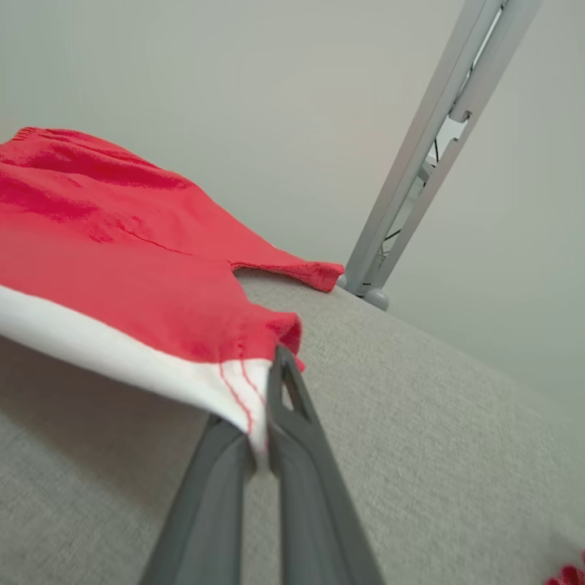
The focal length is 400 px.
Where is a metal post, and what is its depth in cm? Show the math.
Location: (430, 145)
Opposite edges: (408, 128), (458, 153)
Size in pixels = √((458 − 408)² + (153 − 128)²) = 56 px
Actual size ≈ 7.1 cm
Distance = focal length × actual size ÷ size in pixels = 400 × 7.1 ÷ 56 = 50.7 cm
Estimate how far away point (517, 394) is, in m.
0.311
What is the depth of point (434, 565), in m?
0.171
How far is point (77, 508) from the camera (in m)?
0.149
